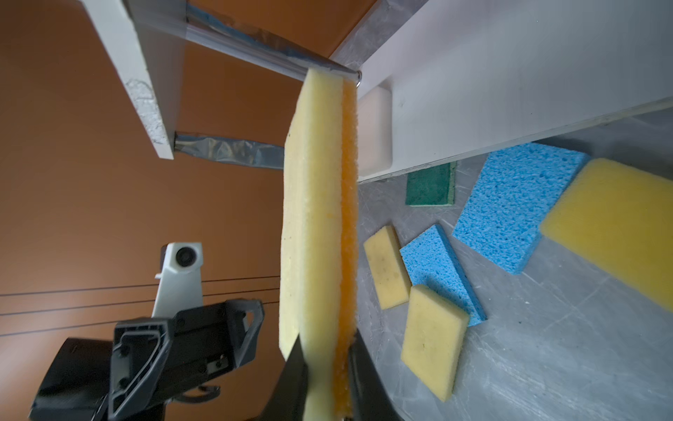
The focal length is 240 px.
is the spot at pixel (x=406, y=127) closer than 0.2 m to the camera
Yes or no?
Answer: no
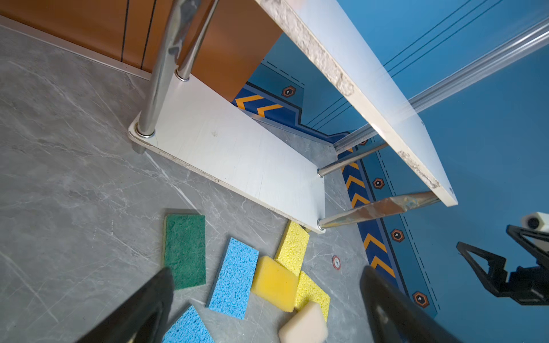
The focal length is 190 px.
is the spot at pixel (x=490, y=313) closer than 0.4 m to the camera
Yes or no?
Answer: no
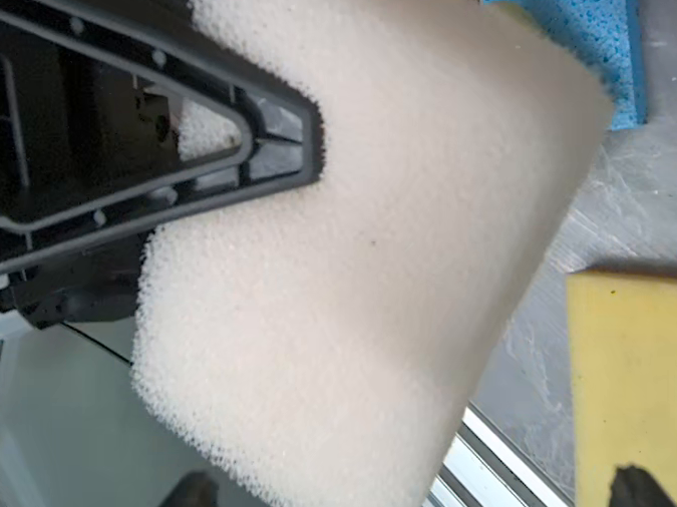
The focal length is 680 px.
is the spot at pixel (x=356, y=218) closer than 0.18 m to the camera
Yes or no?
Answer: yes
